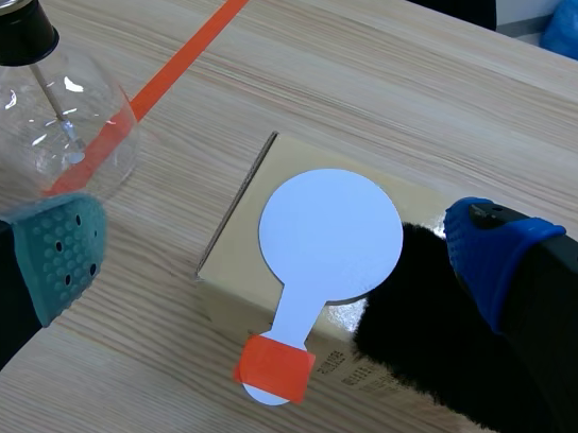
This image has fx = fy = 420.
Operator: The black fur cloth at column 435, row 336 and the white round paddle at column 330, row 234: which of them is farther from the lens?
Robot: the white round paddle
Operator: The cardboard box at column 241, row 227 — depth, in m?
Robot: 0.222m
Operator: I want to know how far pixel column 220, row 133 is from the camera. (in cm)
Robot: 39.4cm
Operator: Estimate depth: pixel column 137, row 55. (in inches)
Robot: 17.8in
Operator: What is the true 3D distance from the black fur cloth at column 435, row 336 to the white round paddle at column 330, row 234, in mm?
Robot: 69mm
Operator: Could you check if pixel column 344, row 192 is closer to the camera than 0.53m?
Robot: yes
